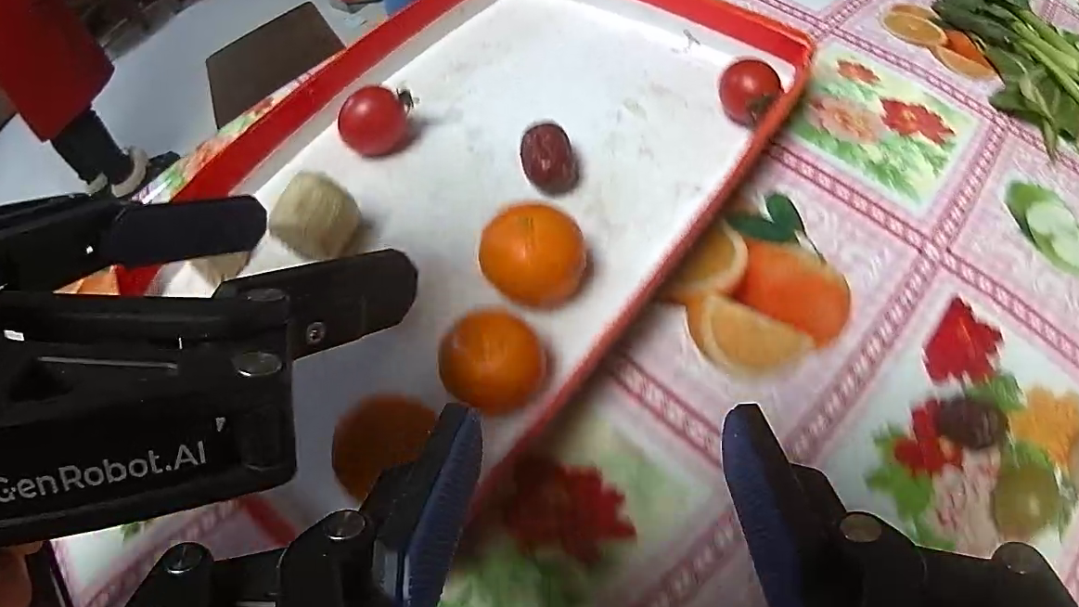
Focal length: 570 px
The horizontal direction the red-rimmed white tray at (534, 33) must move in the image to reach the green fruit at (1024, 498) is right.
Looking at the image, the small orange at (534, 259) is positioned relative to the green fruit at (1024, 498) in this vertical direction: up.
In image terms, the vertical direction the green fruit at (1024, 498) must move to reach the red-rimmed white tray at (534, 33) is up.
